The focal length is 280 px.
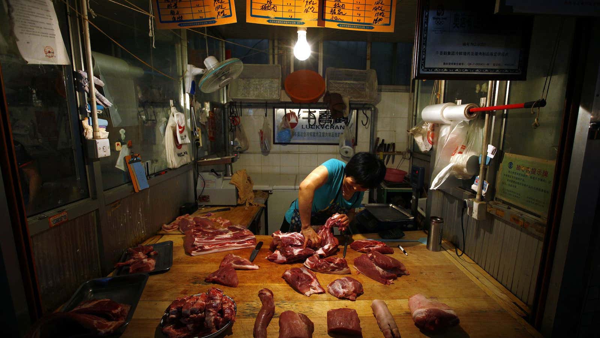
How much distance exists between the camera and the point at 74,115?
1970 mm

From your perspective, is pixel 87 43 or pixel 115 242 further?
pixel 115 242

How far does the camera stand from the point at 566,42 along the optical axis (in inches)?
65.2

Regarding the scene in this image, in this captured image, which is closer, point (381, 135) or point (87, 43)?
point (87, 43)

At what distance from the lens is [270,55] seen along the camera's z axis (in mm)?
5254

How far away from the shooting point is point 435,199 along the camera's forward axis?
2.99m

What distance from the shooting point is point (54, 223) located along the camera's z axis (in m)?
1.78

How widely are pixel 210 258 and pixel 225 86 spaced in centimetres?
377

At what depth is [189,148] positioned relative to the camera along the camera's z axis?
3863 millimetres

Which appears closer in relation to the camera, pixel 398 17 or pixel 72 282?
pixel 72 282

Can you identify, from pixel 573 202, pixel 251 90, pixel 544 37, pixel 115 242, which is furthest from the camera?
pixel 251 90

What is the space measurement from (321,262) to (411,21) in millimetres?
3905

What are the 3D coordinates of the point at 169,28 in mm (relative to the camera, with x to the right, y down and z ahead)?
(-1160, -1247, 2453)

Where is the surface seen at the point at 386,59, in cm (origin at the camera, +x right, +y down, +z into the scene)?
(174, -219, 555)

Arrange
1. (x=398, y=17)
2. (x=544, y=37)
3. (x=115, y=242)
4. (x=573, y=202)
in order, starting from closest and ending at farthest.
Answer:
(x=573, y=202) < (x=544, y=37) < (x=115, y=242) < (x=398, y=17)

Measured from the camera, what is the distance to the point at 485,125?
219cm

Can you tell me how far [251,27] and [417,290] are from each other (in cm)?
450

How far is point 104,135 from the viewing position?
82.2 inches

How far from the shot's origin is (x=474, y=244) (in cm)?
249

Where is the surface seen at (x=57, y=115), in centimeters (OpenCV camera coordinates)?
(-164, -36, 187)

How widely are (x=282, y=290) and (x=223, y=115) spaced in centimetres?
400

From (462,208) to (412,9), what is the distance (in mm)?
2829

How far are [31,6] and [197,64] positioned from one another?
2.35 m
